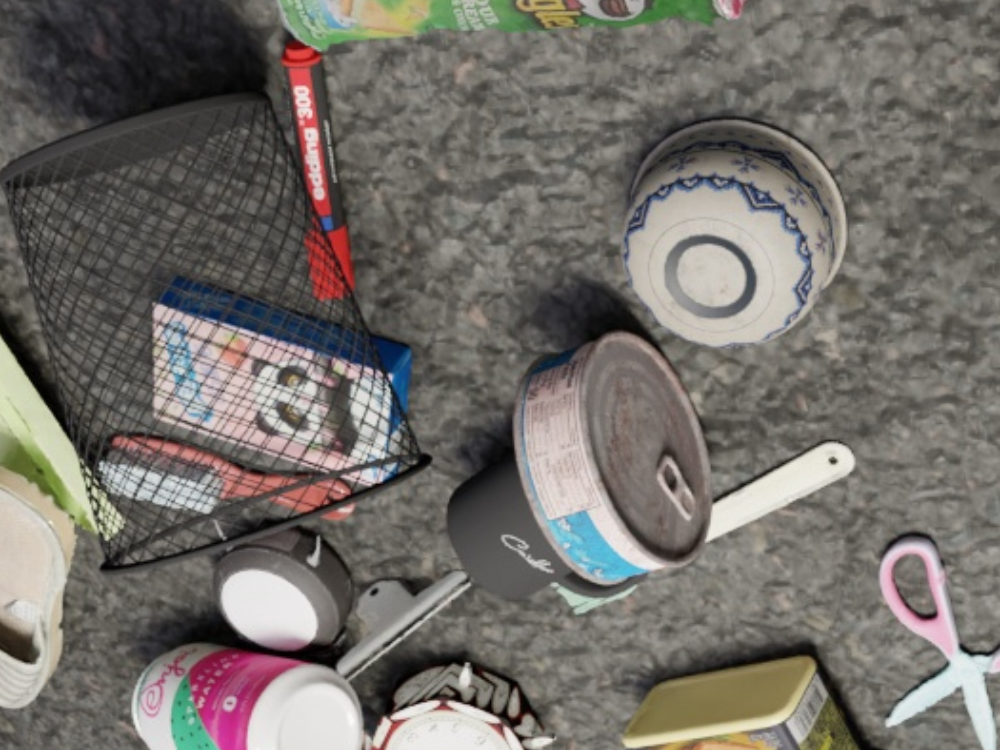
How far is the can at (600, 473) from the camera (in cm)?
93.7
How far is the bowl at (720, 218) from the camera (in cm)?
88.1
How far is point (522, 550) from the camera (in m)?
0.976
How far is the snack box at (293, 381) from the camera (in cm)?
104.2
